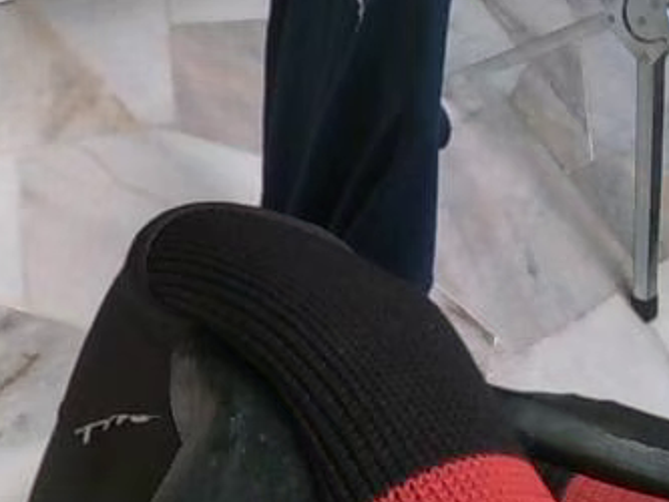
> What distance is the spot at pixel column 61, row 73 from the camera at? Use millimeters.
Close to 1112 millimeters.
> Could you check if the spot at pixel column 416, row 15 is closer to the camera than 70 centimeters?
yes
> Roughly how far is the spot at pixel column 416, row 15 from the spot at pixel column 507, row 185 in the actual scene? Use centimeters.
That's roughly 82.7 centimeters.
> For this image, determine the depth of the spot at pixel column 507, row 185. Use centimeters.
Close to 115.7 centimeters.
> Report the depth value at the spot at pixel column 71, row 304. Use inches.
I'd estimate 37.1 inches.
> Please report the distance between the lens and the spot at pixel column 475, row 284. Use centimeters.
Estimated at 106.6 centimeters.
